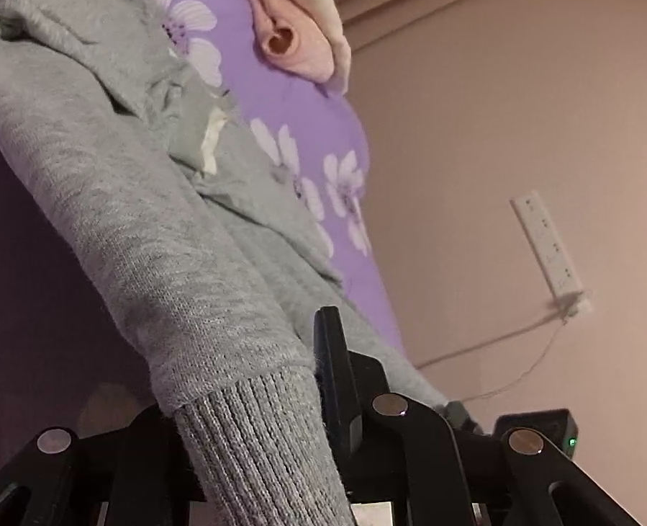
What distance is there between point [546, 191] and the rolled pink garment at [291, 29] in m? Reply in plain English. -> The distance separating point [546, 191] and the rolled pink garment at [291, 29] is roughly 0.993 m.
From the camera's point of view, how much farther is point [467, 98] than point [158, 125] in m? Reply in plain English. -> Subtracting the depth of point [158, 125] from that of point [467, 98] gives 1.136 m.
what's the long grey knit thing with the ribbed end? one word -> Sleeve
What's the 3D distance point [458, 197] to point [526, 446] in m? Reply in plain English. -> The actual distance between point [458, 197] and point [526, 446] is close to 1.367 m.
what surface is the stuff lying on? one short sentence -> It's on purple fabric with white flowers.
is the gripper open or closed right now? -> It's open, with a gap between the black jaws.
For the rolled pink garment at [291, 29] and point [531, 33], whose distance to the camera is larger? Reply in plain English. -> Given the rolled pink garment at [291, 29] and point [531, 33], the farther one from the lens is point [531, 33].
